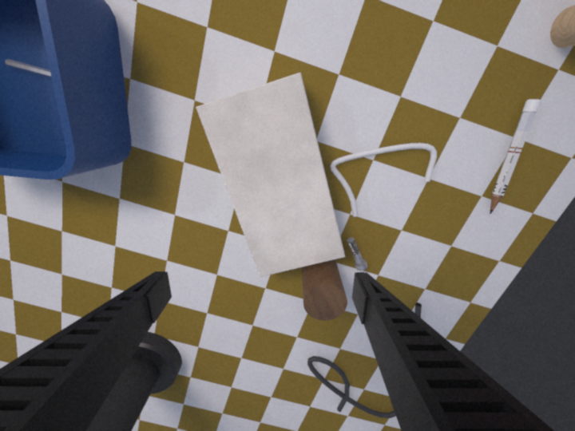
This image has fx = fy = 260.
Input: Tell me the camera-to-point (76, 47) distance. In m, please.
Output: 0.176 m
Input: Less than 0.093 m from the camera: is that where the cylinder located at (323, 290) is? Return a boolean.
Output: false
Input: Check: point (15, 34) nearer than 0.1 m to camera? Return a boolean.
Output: false
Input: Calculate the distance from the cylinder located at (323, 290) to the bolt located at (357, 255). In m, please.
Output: 0.063 m
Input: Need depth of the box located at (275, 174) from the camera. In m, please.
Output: 0.217 m
